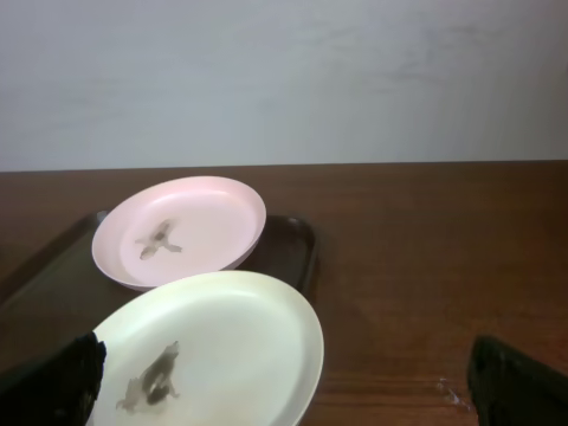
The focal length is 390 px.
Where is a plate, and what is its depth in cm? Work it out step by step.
Position in the image: (180, 232)
Opposite edges: (93, 252), (263, 208)
Size in pixels = √((263 - 93)² + (252 - 208)²) = 176 px
True size ≈ 19.0 cm
Depth = focal length · true size / size in pixels = 390 · 19.0 / 176 = 42.1 cm
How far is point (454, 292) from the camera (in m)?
0.347
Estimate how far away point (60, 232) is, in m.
0.480
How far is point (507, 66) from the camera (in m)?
0.521
